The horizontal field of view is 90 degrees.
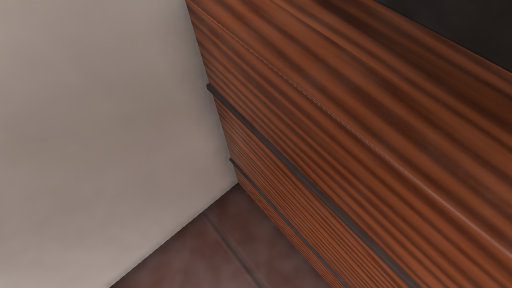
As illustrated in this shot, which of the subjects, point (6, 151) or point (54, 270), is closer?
point (6, 151)

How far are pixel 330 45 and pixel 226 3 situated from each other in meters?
0.097

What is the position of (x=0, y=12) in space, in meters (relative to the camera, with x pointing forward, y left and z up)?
(0.153, 0.154, 0.079)

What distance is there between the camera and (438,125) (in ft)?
0.504

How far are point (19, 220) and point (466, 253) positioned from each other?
385 mm

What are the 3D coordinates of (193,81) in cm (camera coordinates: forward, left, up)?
(30.1, 7.4, 7.4)

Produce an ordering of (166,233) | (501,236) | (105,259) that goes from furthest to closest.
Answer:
(166,233), (105,259), (501,236)

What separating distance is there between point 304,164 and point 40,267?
379 mm

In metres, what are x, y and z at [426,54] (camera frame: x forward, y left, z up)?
(0.181, -0.121, 0.064)

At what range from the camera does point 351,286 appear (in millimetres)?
390

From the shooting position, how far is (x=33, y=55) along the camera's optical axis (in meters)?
0.179

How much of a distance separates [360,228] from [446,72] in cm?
14.3

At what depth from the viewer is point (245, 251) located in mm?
570

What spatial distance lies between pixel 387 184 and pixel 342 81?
0.239 ft

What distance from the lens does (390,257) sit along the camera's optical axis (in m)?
0.220

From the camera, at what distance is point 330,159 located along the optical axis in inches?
7.75

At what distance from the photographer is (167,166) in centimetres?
38.4

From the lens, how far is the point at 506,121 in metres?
0.153

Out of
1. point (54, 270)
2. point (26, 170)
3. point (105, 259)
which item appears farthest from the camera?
point (105, 259)

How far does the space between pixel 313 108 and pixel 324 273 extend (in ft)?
1.421

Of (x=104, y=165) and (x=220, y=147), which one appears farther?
(x=220, y=147)

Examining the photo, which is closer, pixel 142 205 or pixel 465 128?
pixel 465 128

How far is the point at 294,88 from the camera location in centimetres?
17.5
